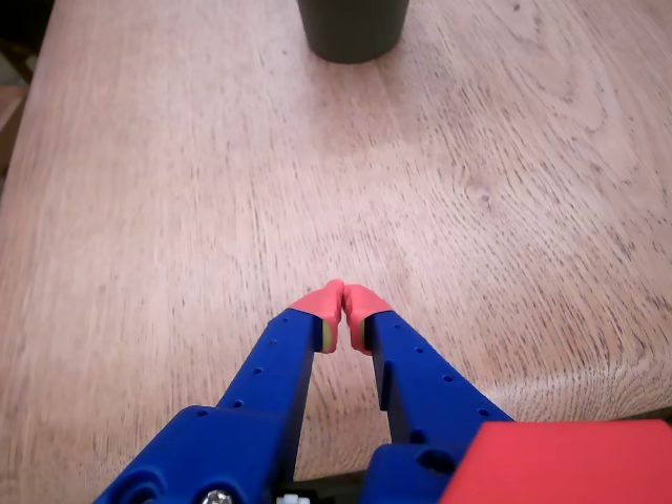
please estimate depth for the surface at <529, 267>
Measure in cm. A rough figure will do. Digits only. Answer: 28
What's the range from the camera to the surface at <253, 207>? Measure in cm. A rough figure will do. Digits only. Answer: 31
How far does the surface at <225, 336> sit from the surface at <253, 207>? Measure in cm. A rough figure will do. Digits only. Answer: 7
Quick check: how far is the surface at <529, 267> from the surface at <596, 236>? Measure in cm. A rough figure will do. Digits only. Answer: 3
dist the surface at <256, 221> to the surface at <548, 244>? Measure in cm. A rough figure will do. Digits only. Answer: 12
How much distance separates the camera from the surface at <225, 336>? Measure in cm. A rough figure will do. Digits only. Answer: 26
